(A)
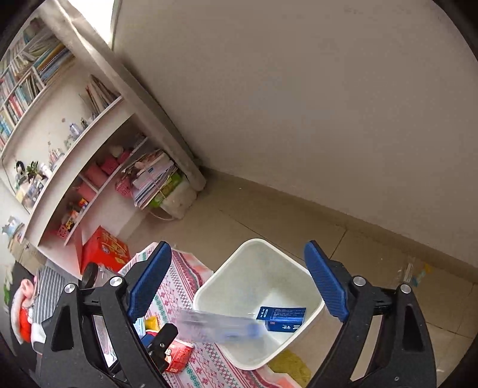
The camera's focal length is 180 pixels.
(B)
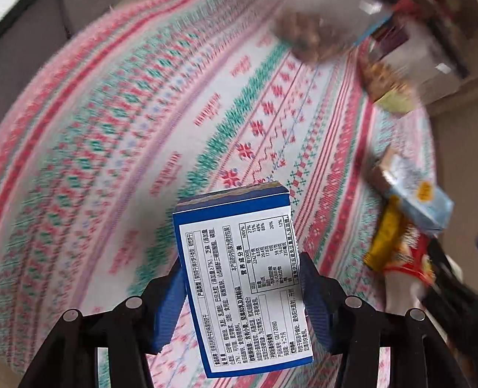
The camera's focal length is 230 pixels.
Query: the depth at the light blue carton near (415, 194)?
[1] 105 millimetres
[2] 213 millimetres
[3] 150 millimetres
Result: 2
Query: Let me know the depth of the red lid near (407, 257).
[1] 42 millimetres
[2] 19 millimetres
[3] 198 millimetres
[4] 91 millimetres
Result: 3
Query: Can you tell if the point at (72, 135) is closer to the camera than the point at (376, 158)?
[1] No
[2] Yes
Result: 2
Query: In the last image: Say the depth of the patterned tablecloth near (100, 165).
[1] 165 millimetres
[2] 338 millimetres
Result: 1
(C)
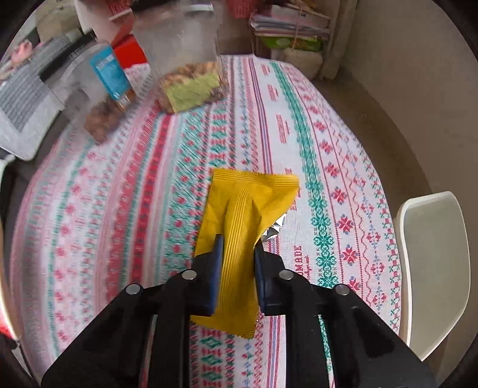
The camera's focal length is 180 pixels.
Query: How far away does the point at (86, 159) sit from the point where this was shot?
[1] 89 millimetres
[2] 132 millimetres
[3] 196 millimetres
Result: 3
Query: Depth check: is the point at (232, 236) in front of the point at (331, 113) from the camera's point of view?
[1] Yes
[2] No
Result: 1
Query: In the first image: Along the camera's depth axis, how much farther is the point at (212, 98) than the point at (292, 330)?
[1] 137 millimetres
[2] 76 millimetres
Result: 1
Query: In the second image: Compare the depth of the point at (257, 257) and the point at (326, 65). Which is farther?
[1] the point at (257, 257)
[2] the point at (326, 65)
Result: 2
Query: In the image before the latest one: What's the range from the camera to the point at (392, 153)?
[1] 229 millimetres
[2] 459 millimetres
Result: 1
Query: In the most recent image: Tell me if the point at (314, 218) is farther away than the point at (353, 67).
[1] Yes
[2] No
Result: 2
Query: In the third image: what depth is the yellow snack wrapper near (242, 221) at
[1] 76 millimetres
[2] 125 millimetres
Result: 2
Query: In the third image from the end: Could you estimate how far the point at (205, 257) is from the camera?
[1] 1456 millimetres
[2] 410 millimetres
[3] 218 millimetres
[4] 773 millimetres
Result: 4
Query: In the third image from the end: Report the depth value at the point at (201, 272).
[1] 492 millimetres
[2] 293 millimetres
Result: 1
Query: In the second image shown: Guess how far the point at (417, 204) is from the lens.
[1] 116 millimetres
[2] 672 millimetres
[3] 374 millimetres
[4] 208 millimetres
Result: 4
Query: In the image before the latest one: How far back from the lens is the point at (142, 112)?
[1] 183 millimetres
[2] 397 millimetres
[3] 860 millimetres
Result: 1
